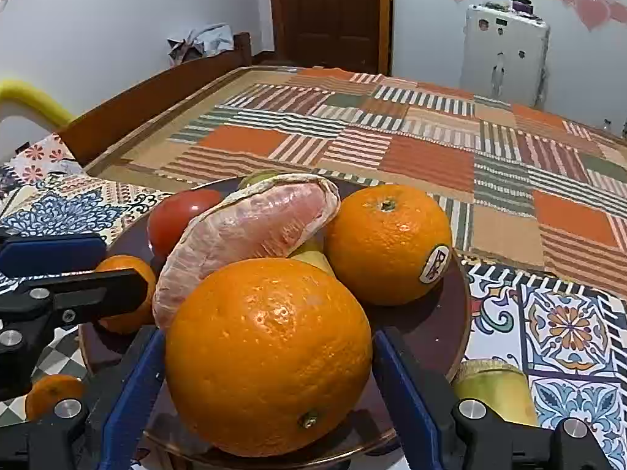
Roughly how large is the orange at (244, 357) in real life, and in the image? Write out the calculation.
True span ≈ 5.9 cm
Opposite edges: (165, 357), (371, 357)
Span in the image = 371 − 165 = 206 px
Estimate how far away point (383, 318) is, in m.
0.171
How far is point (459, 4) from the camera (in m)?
1.415
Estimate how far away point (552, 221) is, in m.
0.514
